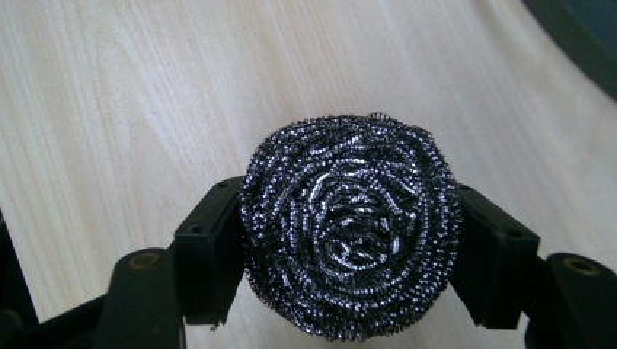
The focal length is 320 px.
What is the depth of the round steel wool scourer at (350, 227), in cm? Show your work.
True size ≈ 4.7 cm
Endpoints: (245, 239), (460, 215)
Size in pixels = √((460 − 245)² + (239 − 215)²) = 216 px
Distance from the camera = focal length × true size / size in pixels = 320 × 4.7 / 216 = 7.0 cm
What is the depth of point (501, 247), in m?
0.061
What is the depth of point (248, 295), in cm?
13.3
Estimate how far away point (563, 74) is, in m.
0.128
